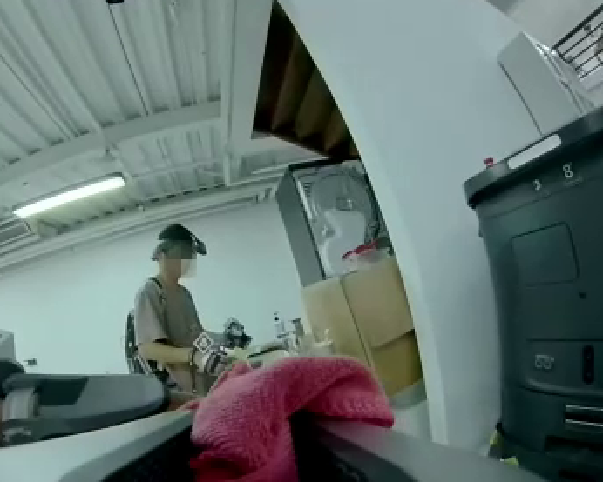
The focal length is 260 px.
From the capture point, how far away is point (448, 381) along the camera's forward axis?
74.4 cm

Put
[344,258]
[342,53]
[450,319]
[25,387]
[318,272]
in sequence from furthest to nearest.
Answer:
[318,272] → [344,258] → [342,53] → [450,319] → [25,387]

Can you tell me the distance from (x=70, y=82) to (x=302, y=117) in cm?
185.1

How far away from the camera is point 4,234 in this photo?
195.9cm

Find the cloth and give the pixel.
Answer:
(260, 455)

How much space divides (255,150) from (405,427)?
2.609 meters

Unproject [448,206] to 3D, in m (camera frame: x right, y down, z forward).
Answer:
(0.508, -0.128, 0.893)

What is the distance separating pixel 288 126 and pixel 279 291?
77.06 inches

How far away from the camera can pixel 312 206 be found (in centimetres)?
176.9

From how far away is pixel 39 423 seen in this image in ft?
0.263

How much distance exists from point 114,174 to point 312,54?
1946 mm

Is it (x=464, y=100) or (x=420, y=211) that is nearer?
(x=420, y=211)

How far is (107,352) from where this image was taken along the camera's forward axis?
2438mm

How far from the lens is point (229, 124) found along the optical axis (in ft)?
7.015

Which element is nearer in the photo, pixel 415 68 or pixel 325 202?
pixel 415 68

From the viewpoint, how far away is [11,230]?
1995 mm

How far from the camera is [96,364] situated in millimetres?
2349

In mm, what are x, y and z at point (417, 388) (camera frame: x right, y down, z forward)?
(557, 650, 1076)
